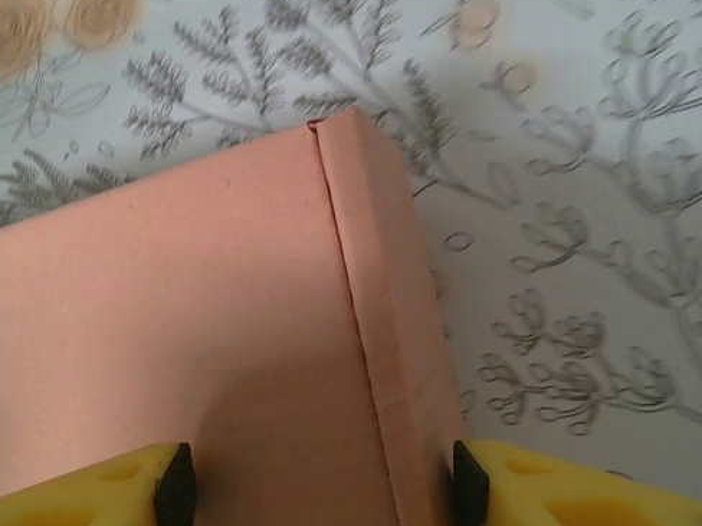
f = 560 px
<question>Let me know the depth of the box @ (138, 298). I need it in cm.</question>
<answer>9.5 centimeters</answer>
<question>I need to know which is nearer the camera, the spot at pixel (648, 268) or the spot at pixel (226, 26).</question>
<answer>The spot at pixel (648, 268)</answer>
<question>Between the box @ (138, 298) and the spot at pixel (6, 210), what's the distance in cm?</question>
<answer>11.8 centimeters</answer>
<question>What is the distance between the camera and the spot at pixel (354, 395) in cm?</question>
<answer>8.2 centimeters</answer>
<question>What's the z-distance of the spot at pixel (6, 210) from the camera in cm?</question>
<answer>17.9 centimeters</answer>
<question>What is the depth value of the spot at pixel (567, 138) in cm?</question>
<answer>13.2 centimeters</answer>
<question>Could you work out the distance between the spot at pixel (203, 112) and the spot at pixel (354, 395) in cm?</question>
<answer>11.0 centimeters</answer>
